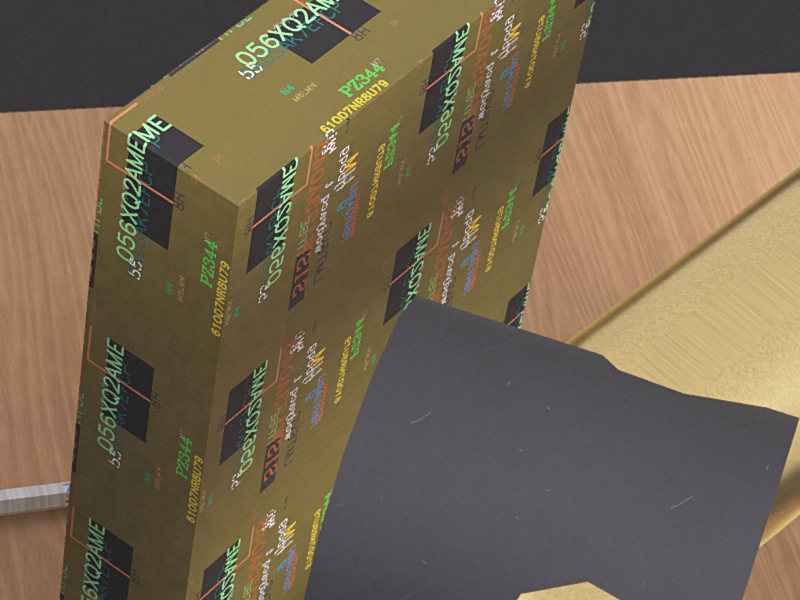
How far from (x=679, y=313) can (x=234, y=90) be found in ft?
0.756

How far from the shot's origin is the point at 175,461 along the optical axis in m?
1.072

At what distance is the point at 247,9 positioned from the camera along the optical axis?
2.459 m

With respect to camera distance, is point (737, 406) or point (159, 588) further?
point (159, 588)

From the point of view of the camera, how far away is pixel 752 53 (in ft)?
8.206

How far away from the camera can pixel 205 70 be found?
1021 mm

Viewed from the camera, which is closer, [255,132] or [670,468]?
[670,468]

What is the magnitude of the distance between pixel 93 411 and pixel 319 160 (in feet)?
0.436

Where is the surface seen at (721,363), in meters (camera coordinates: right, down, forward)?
(0.080, 0.016, 0.822)

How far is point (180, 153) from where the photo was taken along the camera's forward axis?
3.258 feet

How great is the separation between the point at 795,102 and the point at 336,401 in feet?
1.328

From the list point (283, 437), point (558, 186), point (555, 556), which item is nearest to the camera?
point (555, 556)

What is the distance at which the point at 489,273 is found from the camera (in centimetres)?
118.9

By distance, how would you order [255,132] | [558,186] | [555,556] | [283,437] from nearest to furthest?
[555,556], [255,132], [283,437], [558,186]

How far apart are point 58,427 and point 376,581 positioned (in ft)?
1.606

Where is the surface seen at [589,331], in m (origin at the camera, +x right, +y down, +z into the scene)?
(0.049, 0.008, 0.845)

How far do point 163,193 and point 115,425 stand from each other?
0.112 m

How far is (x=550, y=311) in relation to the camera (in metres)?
1.349

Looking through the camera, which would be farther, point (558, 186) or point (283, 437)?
point (558, 186)

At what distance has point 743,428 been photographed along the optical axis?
0.803 metres

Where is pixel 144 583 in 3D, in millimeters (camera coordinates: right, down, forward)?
(-87, 97, 1122)

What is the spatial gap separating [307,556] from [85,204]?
235 mm

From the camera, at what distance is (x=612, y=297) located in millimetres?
1360
